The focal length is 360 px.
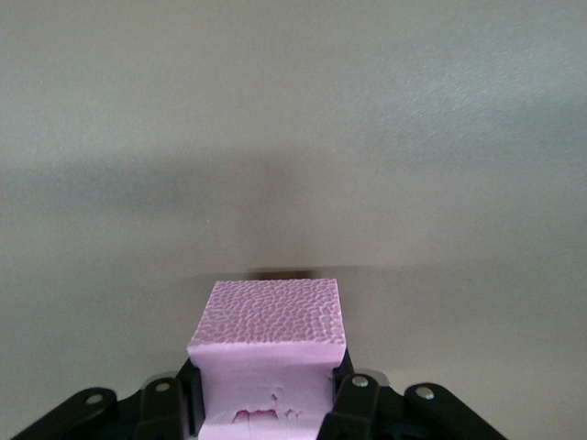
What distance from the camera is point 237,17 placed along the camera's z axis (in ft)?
0.569

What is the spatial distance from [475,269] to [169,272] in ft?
0.569

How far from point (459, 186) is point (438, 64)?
6.3 cm

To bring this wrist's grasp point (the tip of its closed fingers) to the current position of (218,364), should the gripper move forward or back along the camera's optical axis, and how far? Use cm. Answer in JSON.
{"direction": "back", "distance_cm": 3.9}

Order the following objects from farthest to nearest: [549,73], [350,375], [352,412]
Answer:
[549,73], [350,375], [352,412]

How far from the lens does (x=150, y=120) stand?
0.606ft

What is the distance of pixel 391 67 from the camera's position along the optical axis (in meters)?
0.177

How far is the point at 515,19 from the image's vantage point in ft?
0.559

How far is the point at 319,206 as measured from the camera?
0.632ft

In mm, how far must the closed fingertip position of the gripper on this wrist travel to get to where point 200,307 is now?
63

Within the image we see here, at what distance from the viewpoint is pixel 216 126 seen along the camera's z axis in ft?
0.607

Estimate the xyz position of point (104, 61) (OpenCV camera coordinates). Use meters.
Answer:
(-0.098, -0.081, 0.179)

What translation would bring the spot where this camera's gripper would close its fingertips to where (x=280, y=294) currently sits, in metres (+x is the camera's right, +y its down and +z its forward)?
(0.004, -0.027, -0.005)

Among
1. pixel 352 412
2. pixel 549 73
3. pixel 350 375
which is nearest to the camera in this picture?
pixel 352 412

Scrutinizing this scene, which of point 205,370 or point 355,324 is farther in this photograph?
point 355,324

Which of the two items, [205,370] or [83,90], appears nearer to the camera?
[205,370]

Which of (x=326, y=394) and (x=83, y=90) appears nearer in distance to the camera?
(x=326, y=394)

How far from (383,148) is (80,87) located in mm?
160

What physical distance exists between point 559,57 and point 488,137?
0.049 meters

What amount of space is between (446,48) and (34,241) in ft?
0.804

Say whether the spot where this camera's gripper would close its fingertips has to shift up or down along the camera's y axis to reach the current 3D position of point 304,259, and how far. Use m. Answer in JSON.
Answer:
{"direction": "up", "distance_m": 0.038}

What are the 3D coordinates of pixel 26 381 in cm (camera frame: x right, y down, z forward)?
(-16.9, 10.0, 22.0)

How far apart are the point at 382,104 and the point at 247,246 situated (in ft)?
0.341

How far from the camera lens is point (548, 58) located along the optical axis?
174mm

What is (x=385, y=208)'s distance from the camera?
19.2 centimetres

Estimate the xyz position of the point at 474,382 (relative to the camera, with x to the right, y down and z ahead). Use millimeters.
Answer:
(109, 98, 213)

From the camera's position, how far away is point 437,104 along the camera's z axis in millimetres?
180
